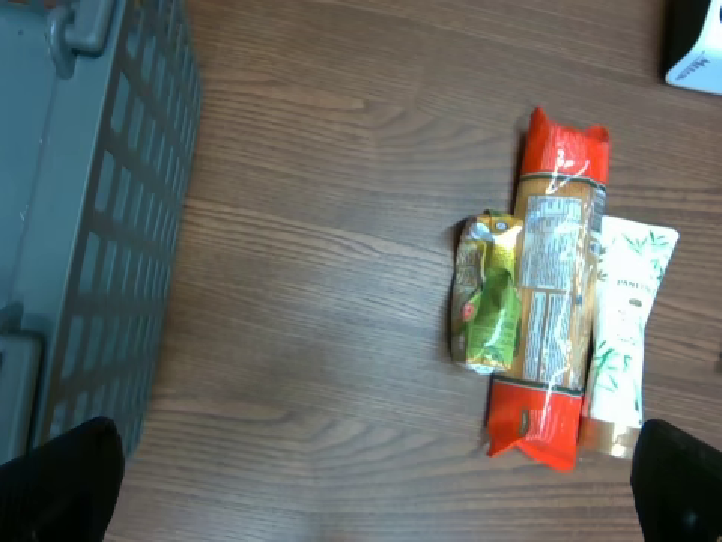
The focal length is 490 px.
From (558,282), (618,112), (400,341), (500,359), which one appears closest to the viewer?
(500,359)

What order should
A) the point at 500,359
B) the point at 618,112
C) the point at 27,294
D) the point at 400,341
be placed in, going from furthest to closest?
the point at 618,112 → the point at 400,341 → the point at 500,359 → the point at 27,294

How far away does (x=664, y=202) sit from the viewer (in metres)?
0.467

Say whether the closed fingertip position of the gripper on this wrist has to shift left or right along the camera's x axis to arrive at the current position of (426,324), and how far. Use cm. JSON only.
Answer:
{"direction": "right", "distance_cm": 5.8}

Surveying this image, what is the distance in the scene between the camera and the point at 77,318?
19.8cm

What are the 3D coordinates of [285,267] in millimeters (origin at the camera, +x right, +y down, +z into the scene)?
(-67, -3, 432)

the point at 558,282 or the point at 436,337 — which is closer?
the point at 558,282

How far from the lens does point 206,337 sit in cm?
42.2

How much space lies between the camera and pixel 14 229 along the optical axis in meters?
0.396

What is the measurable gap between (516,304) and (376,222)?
14.2 cm

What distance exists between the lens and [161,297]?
0.372 meters

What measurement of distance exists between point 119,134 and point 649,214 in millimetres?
459

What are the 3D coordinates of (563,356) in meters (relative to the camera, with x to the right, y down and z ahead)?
(0.168, 0.071, 0.401)

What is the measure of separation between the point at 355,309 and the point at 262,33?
0.267 metres

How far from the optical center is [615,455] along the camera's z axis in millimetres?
397

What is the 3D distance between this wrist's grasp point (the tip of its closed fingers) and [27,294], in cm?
13.8

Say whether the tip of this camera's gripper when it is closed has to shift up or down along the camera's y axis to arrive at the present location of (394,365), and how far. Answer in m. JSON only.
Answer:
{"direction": "down", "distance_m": 0.049}

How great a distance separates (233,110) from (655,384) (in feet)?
1.523

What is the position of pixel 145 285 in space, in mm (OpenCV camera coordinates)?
(-135, 9, 307)

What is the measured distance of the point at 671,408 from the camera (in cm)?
44.9

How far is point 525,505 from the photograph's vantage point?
0.430m

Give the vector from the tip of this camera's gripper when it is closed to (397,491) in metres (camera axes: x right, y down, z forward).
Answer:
(0.031, 0.158, 0.328)

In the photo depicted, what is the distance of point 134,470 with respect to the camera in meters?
0.408

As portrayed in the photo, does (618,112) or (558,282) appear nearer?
(558,282)

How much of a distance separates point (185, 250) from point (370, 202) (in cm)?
16.8

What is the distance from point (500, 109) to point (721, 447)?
0.383 meters
